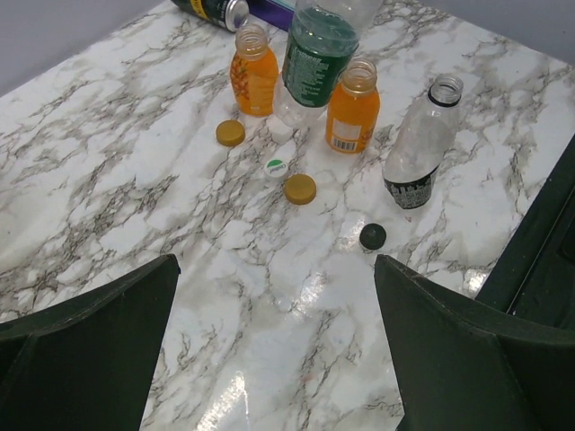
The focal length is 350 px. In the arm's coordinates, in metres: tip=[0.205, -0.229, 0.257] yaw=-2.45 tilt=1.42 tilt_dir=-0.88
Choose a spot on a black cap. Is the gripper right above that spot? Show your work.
Black cap: pixel (374, 235)
Going straight down, the gripper lands at: (286, 360)
Gap right in the picture ≈ 0.100 m
Gap up in the picture ≈ 0.132 m
Picture right, in the arm's axes = (cos(yaw), sin(yaw)) = (cos(-2.45), sin(-2.45)) = (-0.770, -0.638)
Picture up, in the arm's axes = (-sin(yaw), cos(yaw)) = (0.638, -0.770)
Move = gap right * picture right + gap up * picture up = 0.100 * (-0.770, -0.638) + 0.132 * (0.638, -0.770) = (0.007, -0.165) m
Target = tip + move = (0.205, -0.229) + (0.007, -0.165) = (0.212, -0.394) m
Length of the move = sqrt(0.007^2 + (-0.165)^2) = 0.165 m
Lined up (within 0.02 m)? 0.165 >= 0.02, so no
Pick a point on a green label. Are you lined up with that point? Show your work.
Green label: pixel (310, 74)
Going straight down, the gripper lands at: (286, 360)
Gap right in the picture ≈ 0.024 m
Gap up in the picture ≈ 0.210 m
Picture right, in the arm's axes = (cos(yaw), sin(yaw)) = (cos(-2.45), sin(-2.45)) = (-0.770, -0.638)
Picture up, in the arm's axes = (-sin(yaw), cos(yaw)) = (0.638, -0.770)
Move = gap right * picture right + gap up * picture up = 0.024 * (-0.770, -0.638) + 0.210 * (0.638, -0.770) = (0.115, -0.177) m
Target = tip + move = (0.205, -0.229) + (0.115, -0.177) = (0.320, -0.406) m
Length of the move = sqrt(0.115^2 + (-0.177)^2) = 0.211 m
Lined up (within 0.02 m)? 0.211 >= 0.02, so no
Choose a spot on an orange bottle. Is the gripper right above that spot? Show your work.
Orange bottle: pixel (254, 72)
Going straight down, the gripper lands at: (286, 360)
Gap right in the picture ≈ -0.040 m
Gap up in the picture ≈ 0.333 m
Picture right, in the arm's axes = (cos(yaw), sin(yaw)) = (cos(-2.45), sin(-2.45)) = (-0.770, -0.638)
Picture up, in the arm's axes = (-sin(yaw), cos(yaw)) = (0.638, -0.770)
Move = gap right * picture right + gap up * picture up = -0.040 * (-0.770, -0.638) + 0.333 * (0.638, -0.770) = (0.243, -0.231) m
Target = tip + move = (0.205, -0.229) + (0.243, -0.231) = (0.448, -0.460) m
Length of the move = sqrt(0.243^2 + (-0.231)^2) = 0.335 m
Lined up (within 0.02 m)? 0.335 >= 0.02, so no
